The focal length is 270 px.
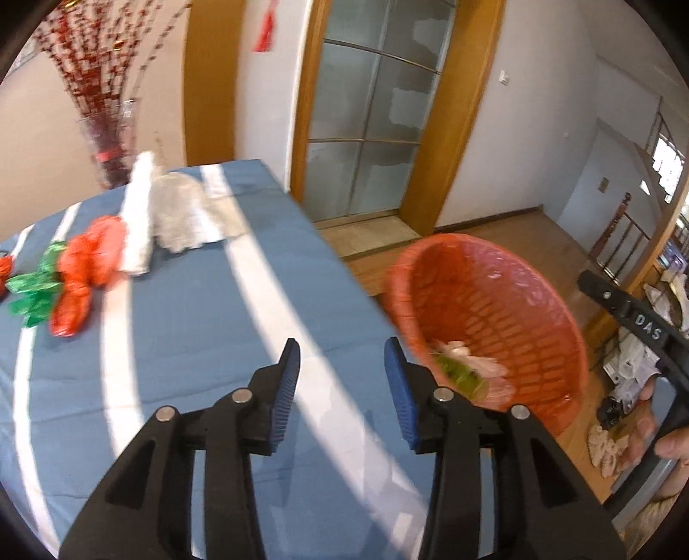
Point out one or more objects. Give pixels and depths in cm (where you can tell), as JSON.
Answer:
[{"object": "red bag", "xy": [86, 272]}, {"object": "blue striped tablecloth", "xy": [194, 345], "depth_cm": 16.1}, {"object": "green wrapper", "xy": [35, 289]}, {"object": "bin", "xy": [538, 310], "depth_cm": 31.5}, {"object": "white bag", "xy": [172, 216], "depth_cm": 20.5}]

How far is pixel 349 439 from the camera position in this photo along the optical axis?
0.452 feet

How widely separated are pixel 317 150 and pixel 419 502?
134.5 cm

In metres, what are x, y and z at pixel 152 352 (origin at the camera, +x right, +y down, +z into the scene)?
(-0.136, 0.050, 0.148)

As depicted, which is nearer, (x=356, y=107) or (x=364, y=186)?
(x=356, y=107)

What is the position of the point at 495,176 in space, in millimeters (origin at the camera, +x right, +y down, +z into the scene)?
(1167, -806, 1675)

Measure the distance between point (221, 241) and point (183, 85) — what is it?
0.625 m

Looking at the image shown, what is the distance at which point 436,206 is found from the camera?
5.050 feet

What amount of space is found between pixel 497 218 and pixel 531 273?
7.582 ft

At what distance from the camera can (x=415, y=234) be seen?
5.677 feet

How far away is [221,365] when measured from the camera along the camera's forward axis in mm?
156

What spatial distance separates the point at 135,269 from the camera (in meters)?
0.178

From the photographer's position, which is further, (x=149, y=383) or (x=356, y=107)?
(x=356, y=107)

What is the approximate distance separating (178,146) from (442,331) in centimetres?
84.0

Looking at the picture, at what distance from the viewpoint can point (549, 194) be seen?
9.044ft

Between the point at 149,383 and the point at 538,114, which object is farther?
the point at 538,114

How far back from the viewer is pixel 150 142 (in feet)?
1.750

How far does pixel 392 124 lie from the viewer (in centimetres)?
128.2
